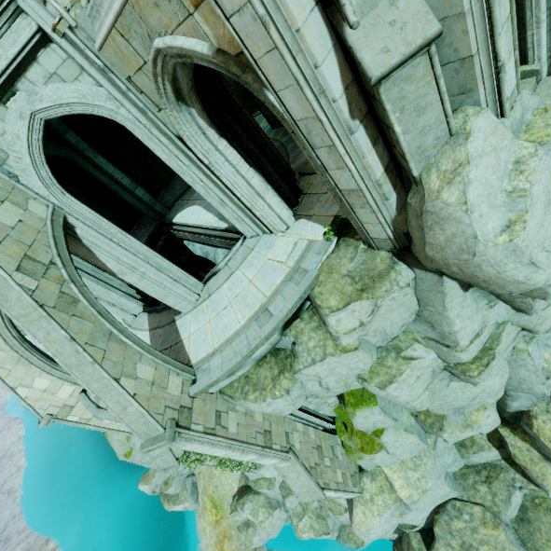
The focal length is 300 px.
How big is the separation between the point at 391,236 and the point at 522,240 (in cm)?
213

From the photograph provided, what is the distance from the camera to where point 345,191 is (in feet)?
17.4

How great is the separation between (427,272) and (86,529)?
136ft

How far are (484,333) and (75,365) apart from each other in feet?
28.3

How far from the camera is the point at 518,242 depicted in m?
3.94

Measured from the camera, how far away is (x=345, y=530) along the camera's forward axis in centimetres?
1657

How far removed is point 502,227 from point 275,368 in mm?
5527

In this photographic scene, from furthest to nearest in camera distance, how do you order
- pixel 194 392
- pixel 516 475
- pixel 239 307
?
pixel 516 475 > pixel 239 307 > pixel 194 392

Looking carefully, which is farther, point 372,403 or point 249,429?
point 372,403

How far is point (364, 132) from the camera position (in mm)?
4409

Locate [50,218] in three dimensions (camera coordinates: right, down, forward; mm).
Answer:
(-4962, -1254, 6597)

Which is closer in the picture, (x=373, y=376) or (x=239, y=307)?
(x=373, y=376)

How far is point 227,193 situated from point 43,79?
4.29 meters

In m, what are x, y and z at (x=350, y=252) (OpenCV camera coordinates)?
(1.72, -0.54, 6.88)

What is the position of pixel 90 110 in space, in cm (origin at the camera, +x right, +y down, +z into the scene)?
(-404, -361, 653)

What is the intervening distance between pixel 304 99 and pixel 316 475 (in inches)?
446

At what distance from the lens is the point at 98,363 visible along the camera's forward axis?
19.7 feet

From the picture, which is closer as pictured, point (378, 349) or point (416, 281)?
point (416, 281)

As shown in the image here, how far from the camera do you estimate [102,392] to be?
631cm

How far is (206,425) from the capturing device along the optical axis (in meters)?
7.51

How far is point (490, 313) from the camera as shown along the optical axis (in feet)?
20.6

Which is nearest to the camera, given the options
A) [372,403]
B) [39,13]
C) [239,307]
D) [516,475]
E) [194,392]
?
[39,13]

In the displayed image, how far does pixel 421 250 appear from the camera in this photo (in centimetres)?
538
